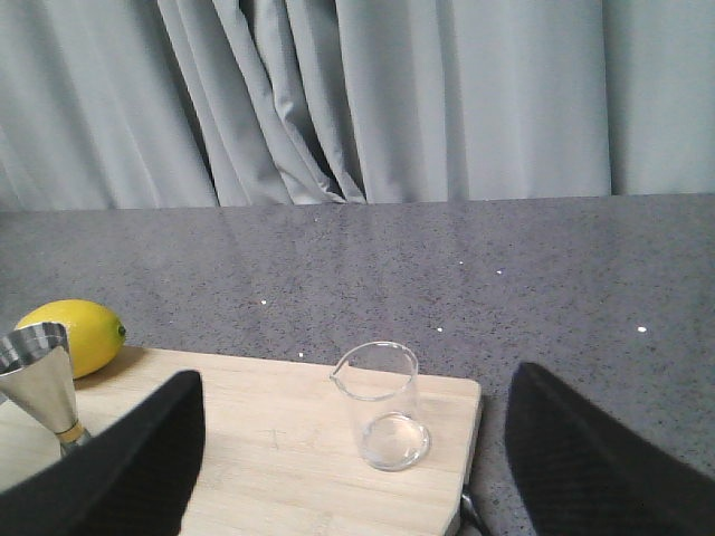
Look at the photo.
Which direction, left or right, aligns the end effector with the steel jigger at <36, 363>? left
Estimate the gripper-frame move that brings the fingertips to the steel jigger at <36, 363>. 17.5 centimetres left / 8.8 centimetres down / 16.4 centimetres forward
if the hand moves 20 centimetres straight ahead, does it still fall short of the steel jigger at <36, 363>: no
